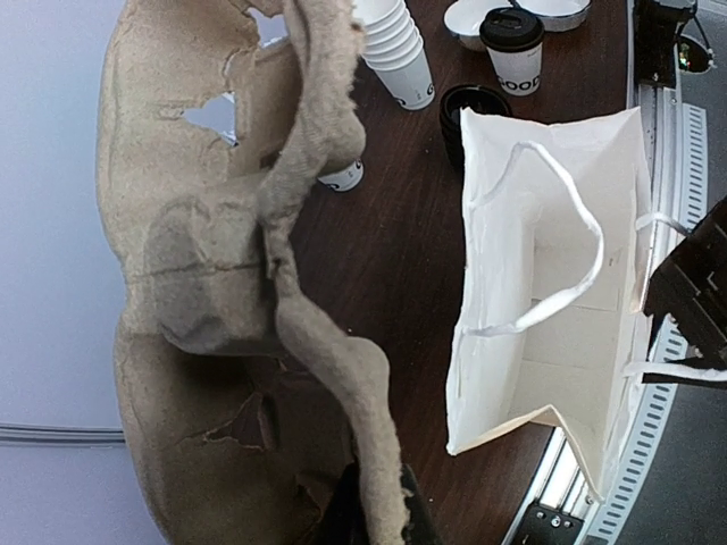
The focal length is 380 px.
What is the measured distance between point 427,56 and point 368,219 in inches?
13.01

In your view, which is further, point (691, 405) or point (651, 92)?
point (651, 92)

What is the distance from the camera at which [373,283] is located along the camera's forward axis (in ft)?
1.70

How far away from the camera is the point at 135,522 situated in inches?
17.78

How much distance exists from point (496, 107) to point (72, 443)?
0.92 meters

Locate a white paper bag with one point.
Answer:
(545,295)

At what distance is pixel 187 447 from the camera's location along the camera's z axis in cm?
10.1

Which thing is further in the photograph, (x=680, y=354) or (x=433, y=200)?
(x=433, y=200)

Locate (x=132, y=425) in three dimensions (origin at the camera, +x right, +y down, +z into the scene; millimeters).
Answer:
(-70, 41, 90)

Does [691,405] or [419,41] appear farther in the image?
[419,41]

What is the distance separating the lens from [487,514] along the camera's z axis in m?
0.38

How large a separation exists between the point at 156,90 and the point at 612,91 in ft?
1.94

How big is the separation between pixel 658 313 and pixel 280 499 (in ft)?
0.58

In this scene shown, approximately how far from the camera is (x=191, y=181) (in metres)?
0.11

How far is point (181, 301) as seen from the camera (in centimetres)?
8.2

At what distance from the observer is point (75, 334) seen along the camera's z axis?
0.56 m

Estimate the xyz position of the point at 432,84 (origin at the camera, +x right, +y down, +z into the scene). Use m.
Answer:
(0.093, -0.316, 0.546)

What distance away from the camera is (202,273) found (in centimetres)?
7.7

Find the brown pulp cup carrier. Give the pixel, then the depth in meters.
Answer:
(216,284), 0.076 meters

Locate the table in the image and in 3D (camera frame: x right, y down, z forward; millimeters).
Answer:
(398, 261), at (33, -30, 512)
